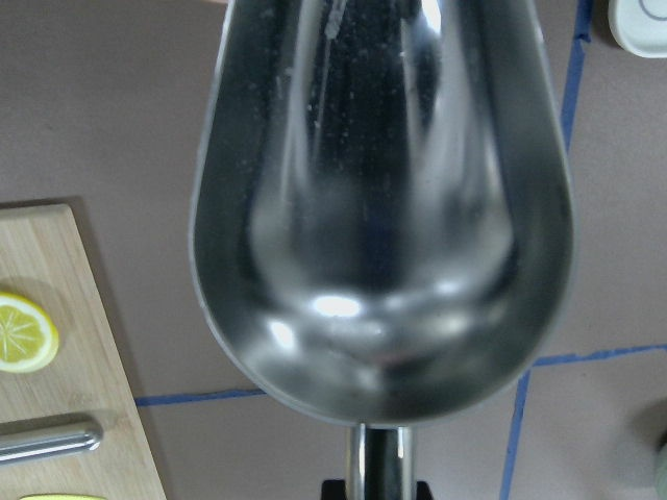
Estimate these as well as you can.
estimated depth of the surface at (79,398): 372 mm
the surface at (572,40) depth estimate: 305 mm
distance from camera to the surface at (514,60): 126 mm
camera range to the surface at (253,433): 429 mm
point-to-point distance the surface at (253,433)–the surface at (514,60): 390 mm
